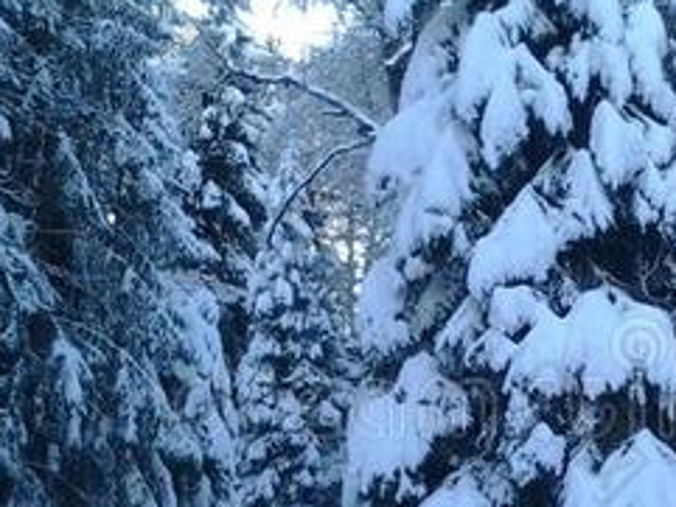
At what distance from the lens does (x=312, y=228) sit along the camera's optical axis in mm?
30451

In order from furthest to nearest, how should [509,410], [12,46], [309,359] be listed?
1. [309,359]
2. [12,46]
3. [509,410]

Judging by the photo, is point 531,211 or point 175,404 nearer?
point 531,211

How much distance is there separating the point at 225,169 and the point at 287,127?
6.89 metres

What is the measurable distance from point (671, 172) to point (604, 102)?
795 mm

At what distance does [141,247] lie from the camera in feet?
59.5

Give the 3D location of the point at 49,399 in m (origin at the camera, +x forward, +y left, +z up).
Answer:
(16.76, 3.26, -1.67)

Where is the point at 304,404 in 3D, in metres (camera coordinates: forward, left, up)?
(27.08, 0.62, -2.85)

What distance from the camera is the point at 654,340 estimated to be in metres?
10.9

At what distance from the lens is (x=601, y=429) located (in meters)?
11.2

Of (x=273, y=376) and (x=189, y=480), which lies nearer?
(x=189, y=480)

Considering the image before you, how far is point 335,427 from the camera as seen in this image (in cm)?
2718

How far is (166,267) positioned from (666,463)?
998cm

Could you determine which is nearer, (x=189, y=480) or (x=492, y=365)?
(x=492, y=365)

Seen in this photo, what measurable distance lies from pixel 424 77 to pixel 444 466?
11.3 ft

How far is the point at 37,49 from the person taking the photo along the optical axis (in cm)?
1779

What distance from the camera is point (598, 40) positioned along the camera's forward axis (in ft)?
38.2

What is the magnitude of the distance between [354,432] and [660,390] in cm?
278

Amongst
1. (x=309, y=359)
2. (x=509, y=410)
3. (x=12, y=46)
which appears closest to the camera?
(x=509, y=410)

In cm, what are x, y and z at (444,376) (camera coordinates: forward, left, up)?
(1193, -89, -103)

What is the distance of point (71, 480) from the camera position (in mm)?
17633

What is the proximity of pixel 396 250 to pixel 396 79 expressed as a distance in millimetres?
5838

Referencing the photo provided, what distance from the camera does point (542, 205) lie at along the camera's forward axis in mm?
11482
